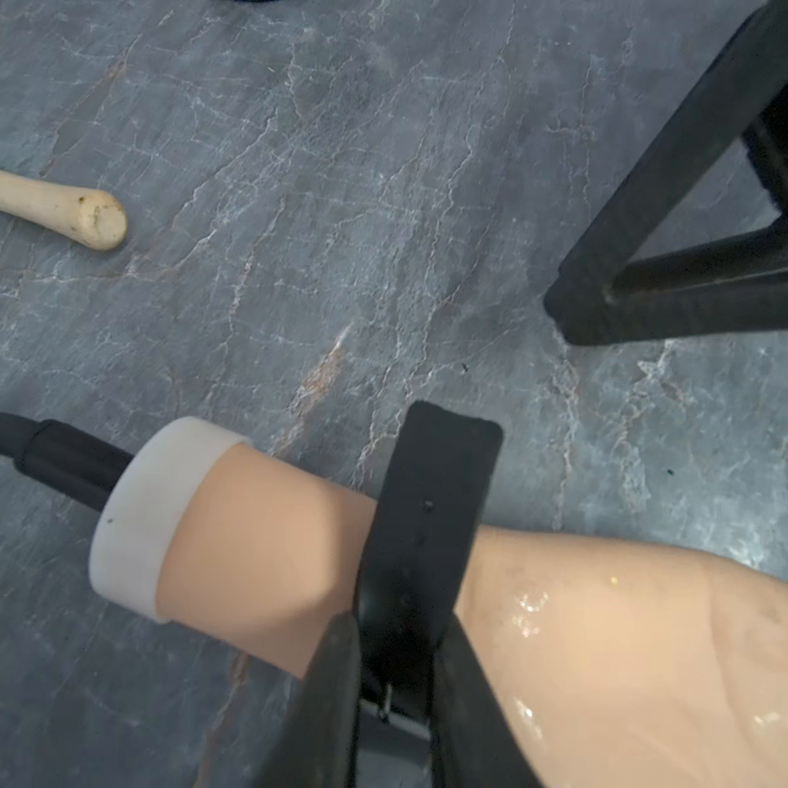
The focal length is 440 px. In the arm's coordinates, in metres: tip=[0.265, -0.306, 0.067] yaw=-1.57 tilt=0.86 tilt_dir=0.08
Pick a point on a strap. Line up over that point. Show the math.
Strap: pixel (429, 517)
Where the gripper would land: (383, 638)
Offset right in the image ≈ 0.011 m
Offset up in the image ≈ 0.022 m
Image right, in the arm's axes = (cos(yaw), sin(yaw)) = (cos(-1.57), sin(-1.57)) = (0.001, -1.000)
Image up, in the arm's axes = (-sin(yaw), cos(yaw)) = (1.000, 0.001)
Move = offset right × image right + offset up × image up = 0.011 × (0.001, -1.000) + 0.022 × (1.000, 0.001) = (0.022, -0.011) m
New position = tip + move = (0.265, -0.306) + (0.022, -0.011) = (0.287, -0.317) m
Distance to move = √(0.022² + (-0.011)²) = 0.025 m
Lined up before moving (within 0.02 m)? 0.025 ≥ 0.02, so no
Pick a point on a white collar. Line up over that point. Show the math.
White collar: pixel (150, 517)
Where the gripper would land: (383, 638)
Offset right in the image ≈ -0.054 m
Offset up in the image ≈ 0.024 m
Image right, in the arm's axes = (cos(yaw), sin(yaw)) = (cos(-1.57), sin(-1.57)) = (0.001, -1.000)
Image up, in the arm's axes = (-sin(yaw), cos(yaw)) = (1.000, 0.001)
Move = offset right × image right + offset up × image up = -0.054 × (0.001, -1.000) + 0.024 × (1.000, 0.001) = (0.024, 0.054) m
New position = tip + move = (0.265, -0.306) + (0.024, 0.054) = (0.289, -0.252) m
Distance to move = √(0.024² + 0.054²) = 0.059 m
Lined up before moving (within 0.02 m)? 0.059 ≥ 0.02, so no
